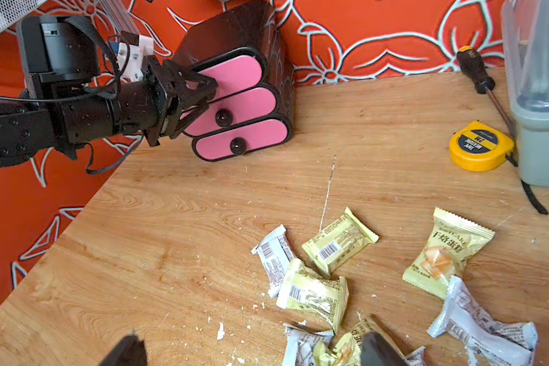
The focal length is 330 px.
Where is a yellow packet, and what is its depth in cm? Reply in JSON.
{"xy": [458, 237], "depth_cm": 32.1}
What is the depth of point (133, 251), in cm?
56.1
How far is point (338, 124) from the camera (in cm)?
56.8
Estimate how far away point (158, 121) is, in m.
0.433
